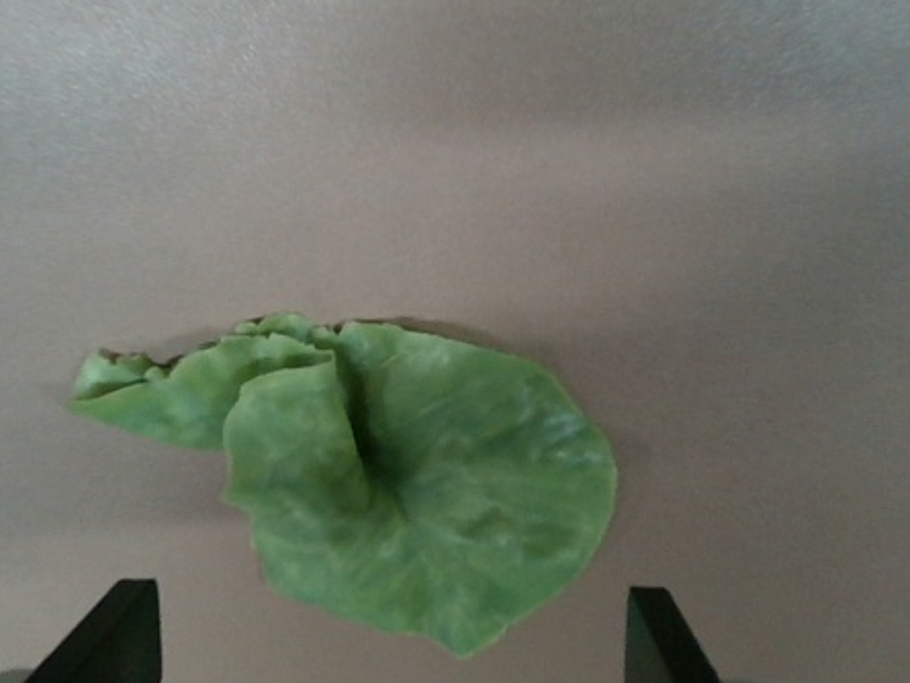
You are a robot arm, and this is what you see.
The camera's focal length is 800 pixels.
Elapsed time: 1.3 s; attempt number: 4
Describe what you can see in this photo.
A green, leafy piece that looks like lettuce lies on a plain grey-brown surface, with part of it folded over. Two dark gripper fingertips show at the bottom left and bottom right. Nothing else is resting on the surface.

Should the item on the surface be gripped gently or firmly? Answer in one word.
Gently

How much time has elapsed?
1.3 s

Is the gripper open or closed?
It is open.

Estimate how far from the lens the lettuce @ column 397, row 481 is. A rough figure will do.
22 centimetres

